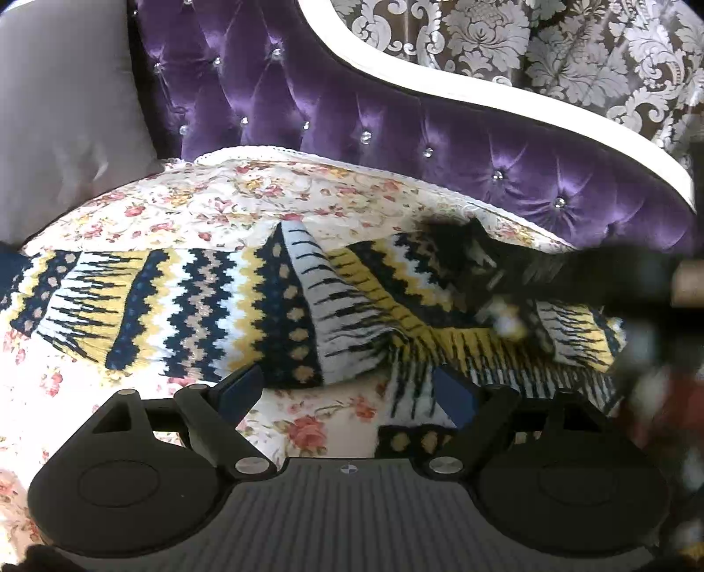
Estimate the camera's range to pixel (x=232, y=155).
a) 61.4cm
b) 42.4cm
b) 42.4cm
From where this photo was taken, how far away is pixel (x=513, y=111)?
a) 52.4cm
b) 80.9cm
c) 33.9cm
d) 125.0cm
c) 33.9cm
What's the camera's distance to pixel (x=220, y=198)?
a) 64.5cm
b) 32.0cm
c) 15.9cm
b) 32.0cm
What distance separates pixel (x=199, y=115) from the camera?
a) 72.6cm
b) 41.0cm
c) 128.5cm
b) 41.0cm
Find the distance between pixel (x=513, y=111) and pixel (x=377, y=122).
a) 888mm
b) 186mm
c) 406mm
b) 186mm
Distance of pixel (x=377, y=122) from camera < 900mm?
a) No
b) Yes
b) Yes
